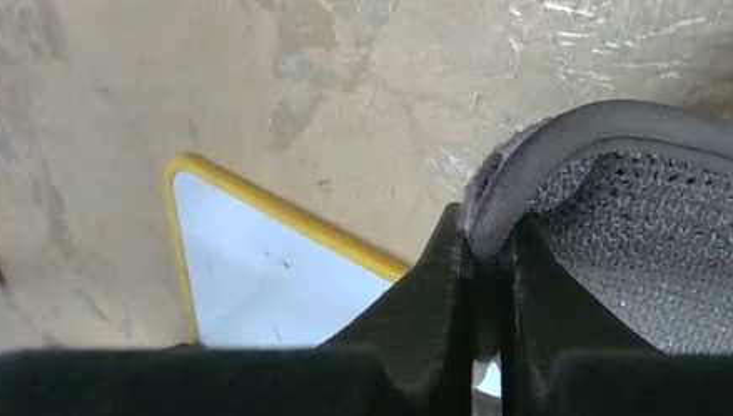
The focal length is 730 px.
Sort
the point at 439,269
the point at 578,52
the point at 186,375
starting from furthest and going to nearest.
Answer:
the point at 578,52 > the point at 439,269 > the point at 186,375

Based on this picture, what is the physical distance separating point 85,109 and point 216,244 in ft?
0.338

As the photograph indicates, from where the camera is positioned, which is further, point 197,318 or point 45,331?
point 45,331

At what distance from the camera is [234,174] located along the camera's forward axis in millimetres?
295

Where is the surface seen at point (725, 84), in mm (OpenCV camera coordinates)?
(74, -25, 138)

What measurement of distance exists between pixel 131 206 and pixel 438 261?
295 mm

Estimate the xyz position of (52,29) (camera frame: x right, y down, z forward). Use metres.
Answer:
(-0.144, -0.084, 0.361)

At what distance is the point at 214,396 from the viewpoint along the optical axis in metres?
0.035

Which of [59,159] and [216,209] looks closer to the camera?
[216,209]

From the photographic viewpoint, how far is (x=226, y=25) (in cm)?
25.9

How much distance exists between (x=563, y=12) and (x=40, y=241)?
423mm

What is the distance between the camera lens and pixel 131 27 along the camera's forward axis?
308 millimetres

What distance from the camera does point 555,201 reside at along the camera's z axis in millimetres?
124

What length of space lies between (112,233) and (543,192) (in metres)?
0.329

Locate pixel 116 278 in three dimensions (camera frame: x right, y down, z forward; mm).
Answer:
(-133, 37, 429)

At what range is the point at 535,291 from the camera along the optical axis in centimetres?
9.4

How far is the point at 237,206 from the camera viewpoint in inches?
11.82

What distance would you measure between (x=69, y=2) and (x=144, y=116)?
6.3 cm

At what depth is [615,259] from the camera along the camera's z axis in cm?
12.7

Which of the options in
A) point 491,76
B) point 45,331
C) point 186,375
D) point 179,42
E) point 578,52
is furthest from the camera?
point 45,331

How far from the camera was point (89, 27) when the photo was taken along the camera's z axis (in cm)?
33.4

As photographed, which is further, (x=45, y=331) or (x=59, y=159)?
(x=45, y=331)

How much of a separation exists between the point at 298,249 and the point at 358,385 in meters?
0.247
